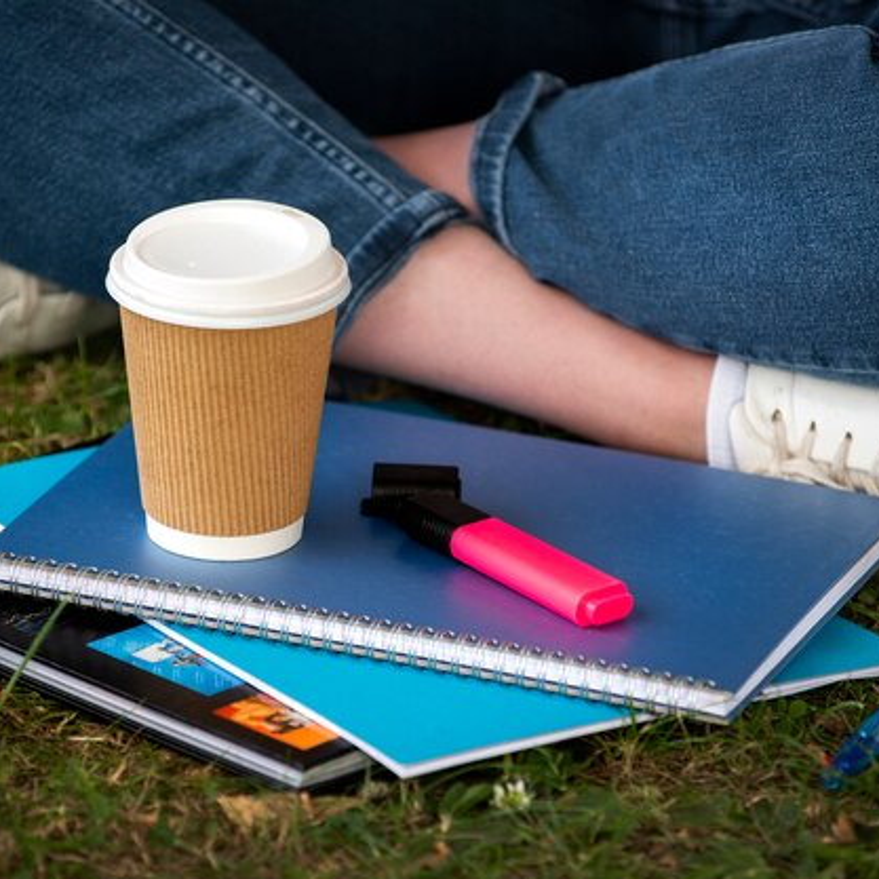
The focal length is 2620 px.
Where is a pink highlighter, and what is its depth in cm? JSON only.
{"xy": [494, 544], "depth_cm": 100.2}
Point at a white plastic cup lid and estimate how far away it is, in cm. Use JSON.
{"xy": [228, 266], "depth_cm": 96.2}
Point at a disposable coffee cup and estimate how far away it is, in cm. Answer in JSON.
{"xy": [226, 369], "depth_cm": 95.3}
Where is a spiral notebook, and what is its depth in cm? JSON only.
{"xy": [464, 620], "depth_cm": 97.5}
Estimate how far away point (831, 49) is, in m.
1.12
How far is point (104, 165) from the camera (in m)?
1.19
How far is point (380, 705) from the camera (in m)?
0.95
